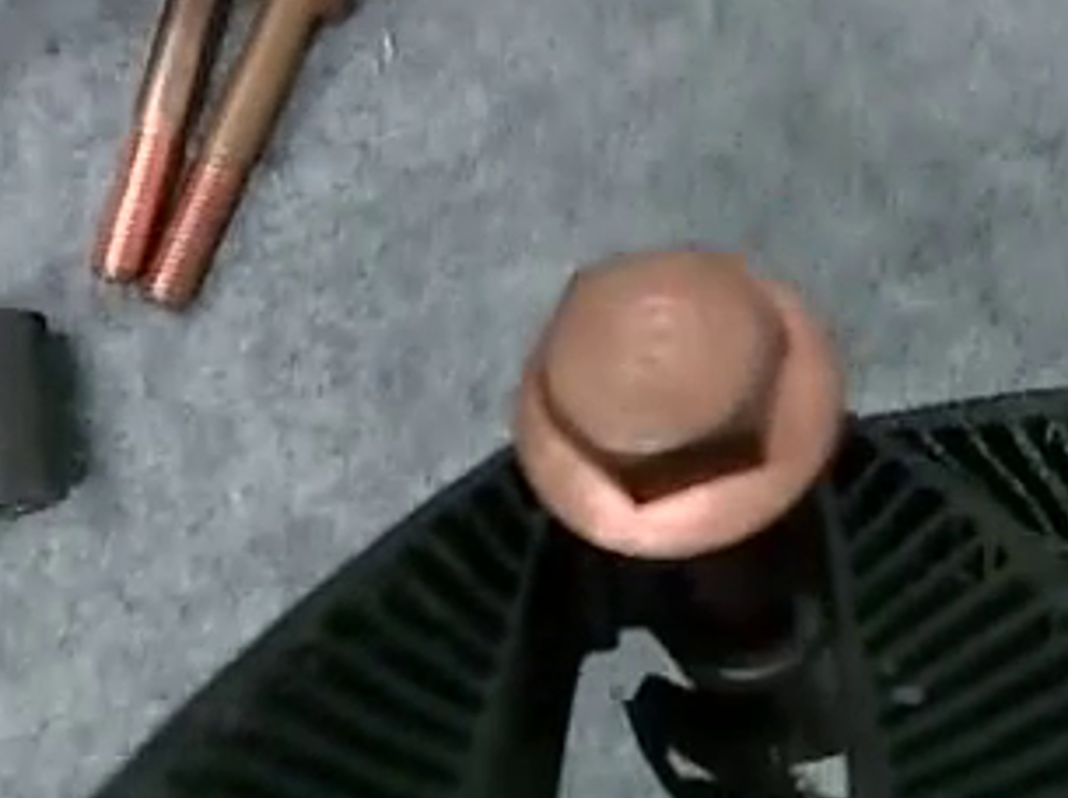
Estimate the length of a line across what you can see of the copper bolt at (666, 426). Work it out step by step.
Real size ≈ 2.2 cm
Endpoints: (597, 543), (759, 273)
Size in pixels = √((759 − 597)² + (543 − 273)²) = 315 px
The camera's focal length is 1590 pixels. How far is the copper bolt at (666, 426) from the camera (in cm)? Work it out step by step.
Depth = focal length × real size ÷ size in pixels = 1590 × 2.2 ÷ 315 = 11.1 cm
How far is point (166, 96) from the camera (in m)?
0.293
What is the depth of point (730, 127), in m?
0.328
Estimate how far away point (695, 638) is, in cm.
12.8
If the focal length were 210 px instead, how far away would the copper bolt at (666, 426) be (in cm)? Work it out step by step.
Depth = focal length × real size ÷ size in pixels = 210 × 2.2 ÷ 315 = 1.5 cm
